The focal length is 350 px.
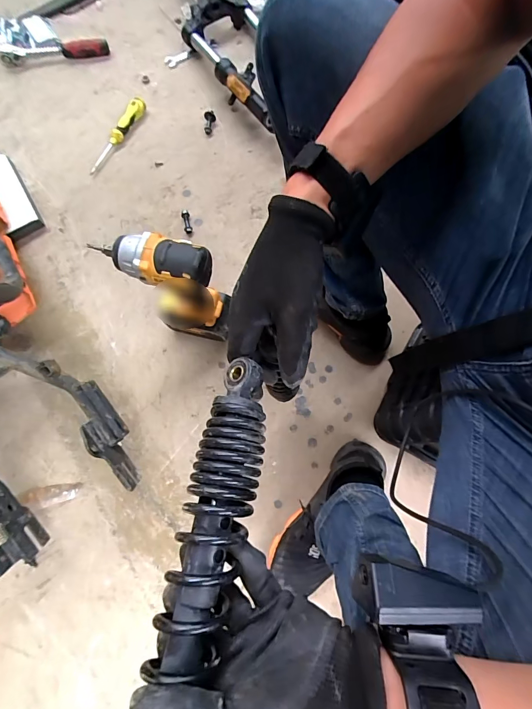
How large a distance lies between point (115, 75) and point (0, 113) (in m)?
0.281

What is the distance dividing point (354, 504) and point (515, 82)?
489mm

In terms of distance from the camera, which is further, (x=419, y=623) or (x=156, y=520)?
(x=156, y=520)

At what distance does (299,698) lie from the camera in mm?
175

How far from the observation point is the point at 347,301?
1.733ft

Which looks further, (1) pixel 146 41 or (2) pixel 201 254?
(1) pixel 146 41

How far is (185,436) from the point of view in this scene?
0.656 metres

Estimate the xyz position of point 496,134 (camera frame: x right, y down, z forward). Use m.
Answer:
(0.208, -0.198, 0.318)

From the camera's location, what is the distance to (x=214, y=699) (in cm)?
18.7

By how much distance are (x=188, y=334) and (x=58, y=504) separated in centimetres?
37.6

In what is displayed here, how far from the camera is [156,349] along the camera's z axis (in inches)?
27.03

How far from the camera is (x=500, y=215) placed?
0.323 metres

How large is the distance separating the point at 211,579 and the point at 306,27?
1.396ft

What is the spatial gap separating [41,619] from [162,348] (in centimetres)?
49.3

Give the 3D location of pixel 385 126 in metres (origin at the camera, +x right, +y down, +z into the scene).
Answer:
(0.086, -0.164, 0.254)

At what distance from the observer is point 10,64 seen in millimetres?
843

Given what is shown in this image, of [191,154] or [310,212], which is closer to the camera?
[310,212]

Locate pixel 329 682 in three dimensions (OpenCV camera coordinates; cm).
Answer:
(3.2, 16.9, 18.2)

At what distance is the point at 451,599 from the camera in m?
0.206

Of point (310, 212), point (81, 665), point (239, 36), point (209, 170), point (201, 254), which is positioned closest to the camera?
point (310, 212)

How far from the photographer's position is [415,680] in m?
0.178

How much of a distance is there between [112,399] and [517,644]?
0.638 meters

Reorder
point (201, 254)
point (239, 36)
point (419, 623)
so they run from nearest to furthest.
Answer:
point (419, 623) < point (201, 254) < point (239, 36)
